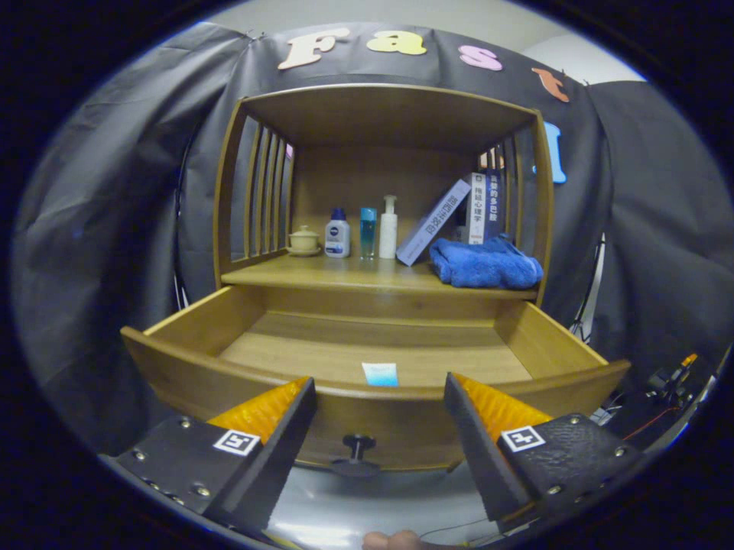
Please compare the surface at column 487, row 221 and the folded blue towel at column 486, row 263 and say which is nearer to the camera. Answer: folded blue towel at column 486, row 263
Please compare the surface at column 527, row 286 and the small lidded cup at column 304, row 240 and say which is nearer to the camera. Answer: surface at column 527, row 286
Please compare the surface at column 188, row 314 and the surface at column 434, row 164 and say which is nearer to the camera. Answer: surface at column 188, row 314
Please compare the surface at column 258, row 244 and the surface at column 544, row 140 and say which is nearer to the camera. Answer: surface at column 544, row 140
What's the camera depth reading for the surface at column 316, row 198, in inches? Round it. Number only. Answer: 28
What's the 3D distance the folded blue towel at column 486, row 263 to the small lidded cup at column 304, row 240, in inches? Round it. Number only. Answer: 18
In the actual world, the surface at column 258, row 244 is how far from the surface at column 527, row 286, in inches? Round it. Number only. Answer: 22
